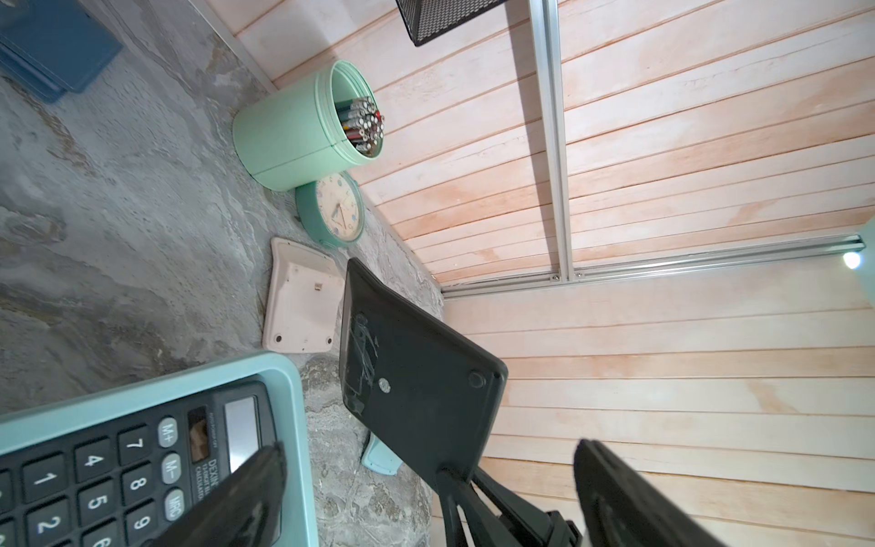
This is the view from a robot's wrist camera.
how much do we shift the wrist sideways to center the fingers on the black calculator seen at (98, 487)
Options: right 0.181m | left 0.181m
left 0.181m

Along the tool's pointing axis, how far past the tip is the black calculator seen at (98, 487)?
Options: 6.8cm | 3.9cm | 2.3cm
3.9cm

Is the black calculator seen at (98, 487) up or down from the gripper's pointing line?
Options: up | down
down

